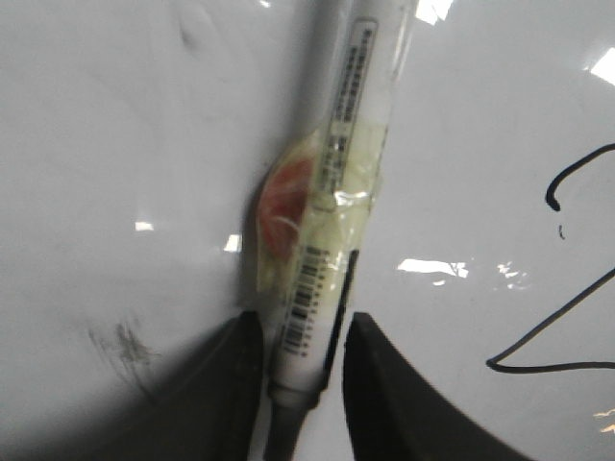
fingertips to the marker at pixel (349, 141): 0.051 m
